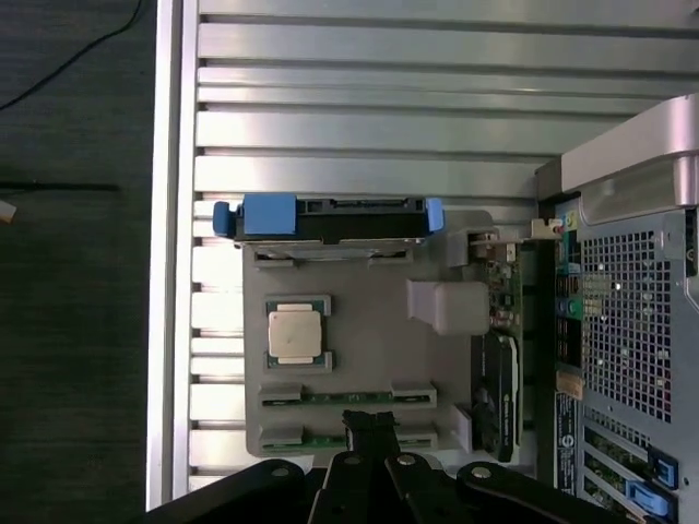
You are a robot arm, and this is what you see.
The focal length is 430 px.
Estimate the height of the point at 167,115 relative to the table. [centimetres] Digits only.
0.0
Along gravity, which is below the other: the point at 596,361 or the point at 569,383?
point at 569,383
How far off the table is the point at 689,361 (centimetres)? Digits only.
14.8
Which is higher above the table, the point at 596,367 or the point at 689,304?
point at 689,304
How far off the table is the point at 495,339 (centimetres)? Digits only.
6.7
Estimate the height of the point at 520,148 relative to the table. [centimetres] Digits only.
0.0
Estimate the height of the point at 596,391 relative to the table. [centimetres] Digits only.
6.4
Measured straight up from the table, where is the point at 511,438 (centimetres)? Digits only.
6.8
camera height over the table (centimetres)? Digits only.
37.3
